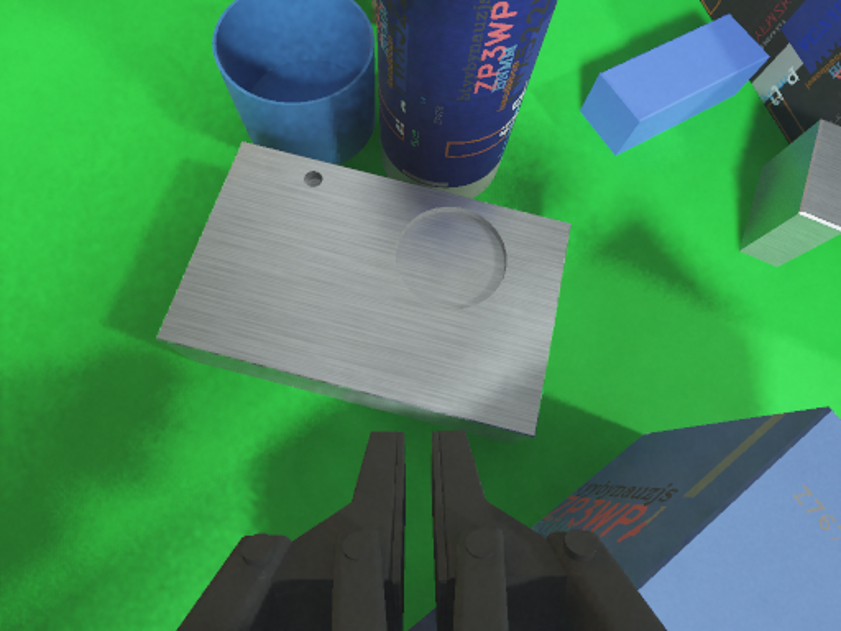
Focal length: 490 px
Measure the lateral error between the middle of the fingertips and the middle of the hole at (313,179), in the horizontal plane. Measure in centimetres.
11
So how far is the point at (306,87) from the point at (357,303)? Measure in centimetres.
13
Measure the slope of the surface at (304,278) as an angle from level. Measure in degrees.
0
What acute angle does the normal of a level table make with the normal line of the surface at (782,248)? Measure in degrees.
90
